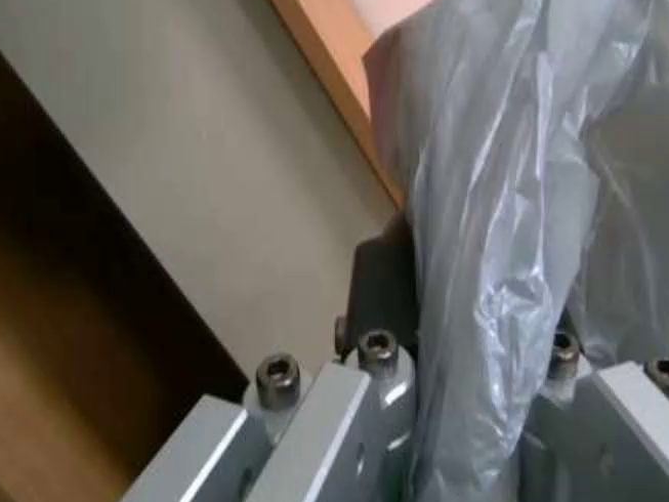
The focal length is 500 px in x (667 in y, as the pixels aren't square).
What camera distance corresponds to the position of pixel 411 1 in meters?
0.59

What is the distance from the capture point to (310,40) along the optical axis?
27.6cm

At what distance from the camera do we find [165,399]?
58.7 cm

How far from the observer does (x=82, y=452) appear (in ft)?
1.58

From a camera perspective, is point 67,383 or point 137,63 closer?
point 137,63

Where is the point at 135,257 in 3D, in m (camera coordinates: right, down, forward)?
(-0.245, 0.005, 0.659)

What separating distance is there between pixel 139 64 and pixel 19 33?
70mm

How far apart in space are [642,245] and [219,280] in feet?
0.85

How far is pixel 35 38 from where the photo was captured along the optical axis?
0.31 m

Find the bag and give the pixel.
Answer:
(599, 140)

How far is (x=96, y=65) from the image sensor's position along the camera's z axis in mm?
307

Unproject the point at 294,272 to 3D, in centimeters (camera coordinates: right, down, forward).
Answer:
(-2.5, 1.0, 32.9)

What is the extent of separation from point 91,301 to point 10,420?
14.0cm

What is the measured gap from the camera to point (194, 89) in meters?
0.30

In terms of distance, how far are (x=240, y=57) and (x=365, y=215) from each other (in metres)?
0.10

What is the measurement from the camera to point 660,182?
0.12 meters

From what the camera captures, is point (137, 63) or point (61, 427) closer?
point (137, 63)

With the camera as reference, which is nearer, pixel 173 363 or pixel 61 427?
pixel 61 427
